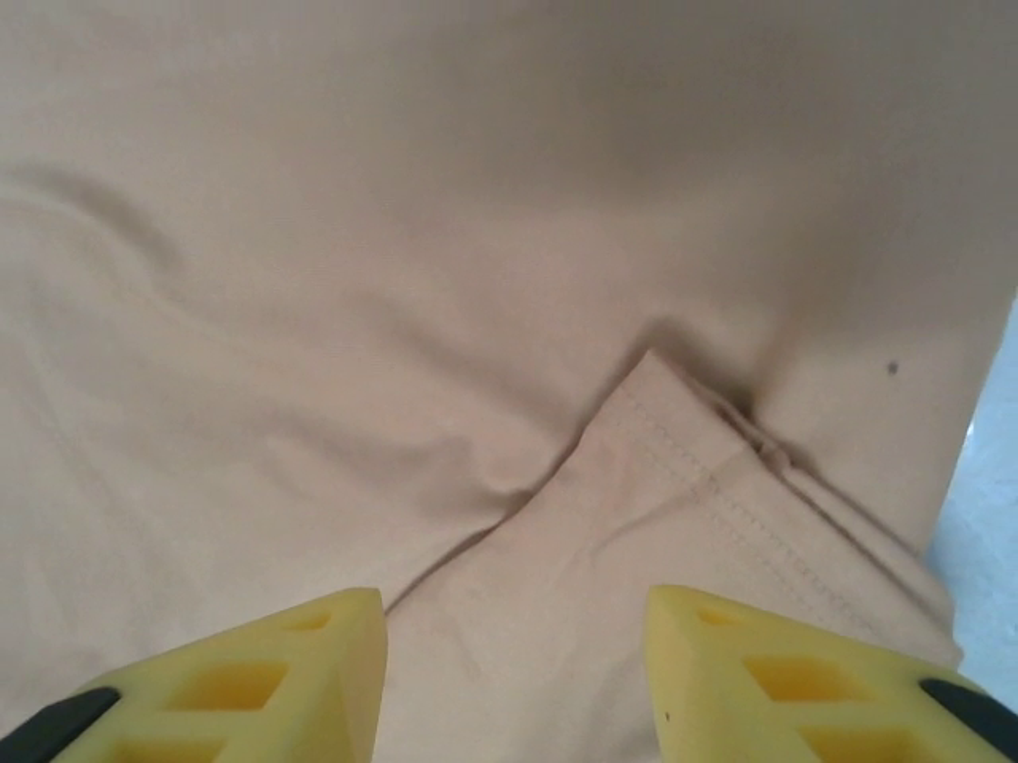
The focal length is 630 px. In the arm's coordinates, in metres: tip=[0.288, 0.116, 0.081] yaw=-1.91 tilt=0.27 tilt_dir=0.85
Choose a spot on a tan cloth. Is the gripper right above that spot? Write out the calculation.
Tan cloth: at (341, 258)
Going straight down, the gripper lands at: (581, 425)
Offset right in the image ≈ -0.062 m
Offset up in the image ≈ 0.041 m
Image right, in the arm's axes = (cos(yaw), sin(yaw)) = (cos(-1.91), sin(-1.91)) = (-0.333, -0.943)
Image up, in the arm's axes = (-sin(yaw), cos(yaw)) = (0.943, -0.333)
Move = offset right × image right + offset up × image up = -0.062 × (-0.333, -0.943) + 0.041 × (0.943, -0.333) = (0.059, 0.045) m
New position = tip + move = (0.288, 0.116) + (0.059, 0.045) = (0.347, 0.161) m
Distance to move = √(0.059² + 0.045²) = 0.074 m
Lined up (within 0.02 m)? 0.074 ≥ 0.02, so no
